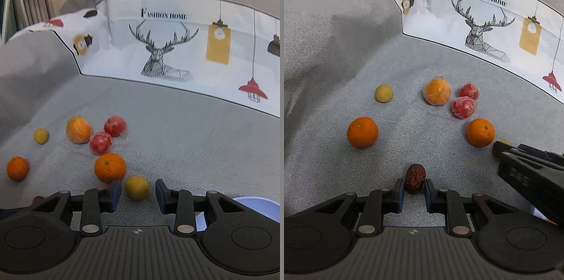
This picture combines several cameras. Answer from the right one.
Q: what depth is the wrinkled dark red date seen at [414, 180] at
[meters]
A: The camera is 0.151 meters from the wrinkled dark red date seen at [414, 180].
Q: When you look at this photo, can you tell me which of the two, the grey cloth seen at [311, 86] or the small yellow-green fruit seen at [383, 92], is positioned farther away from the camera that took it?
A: The small yellow-green fruit is the more distant one.
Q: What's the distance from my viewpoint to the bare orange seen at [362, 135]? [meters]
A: 0.175 meters, roughly.
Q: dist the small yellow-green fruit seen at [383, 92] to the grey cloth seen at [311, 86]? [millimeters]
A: 102 millimeters
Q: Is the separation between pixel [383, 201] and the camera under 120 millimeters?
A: Yep.
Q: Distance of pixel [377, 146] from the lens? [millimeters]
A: About 194 millimeters.
